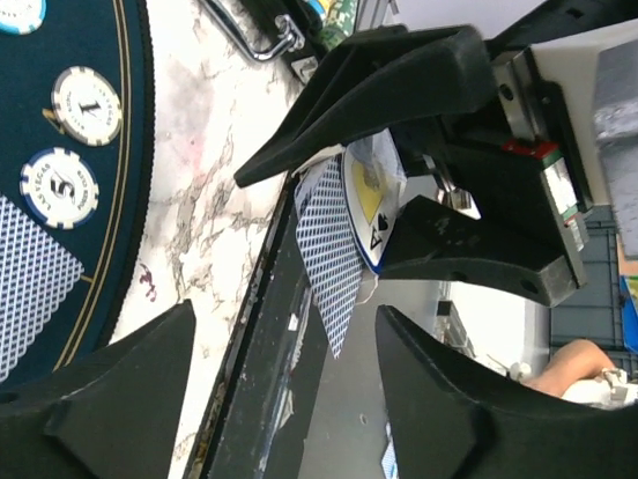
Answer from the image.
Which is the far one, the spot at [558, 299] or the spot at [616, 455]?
spot at [558, 299]
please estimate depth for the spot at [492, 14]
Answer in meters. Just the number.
0.664
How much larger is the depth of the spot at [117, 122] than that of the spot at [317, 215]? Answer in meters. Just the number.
0.086
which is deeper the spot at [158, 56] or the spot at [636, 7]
spot at [158, 56]
